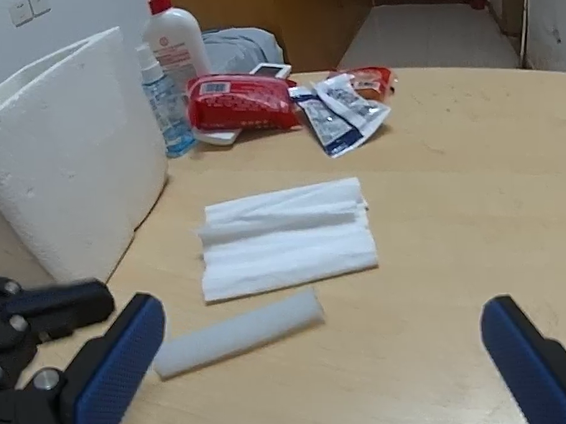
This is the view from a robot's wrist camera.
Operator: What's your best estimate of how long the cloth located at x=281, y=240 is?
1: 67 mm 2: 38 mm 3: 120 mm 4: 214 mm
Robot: 3: 120 mm
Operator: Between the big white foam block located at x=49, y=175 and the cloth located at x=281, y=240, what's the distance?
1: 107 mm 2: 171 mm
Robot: 2: 171 mm
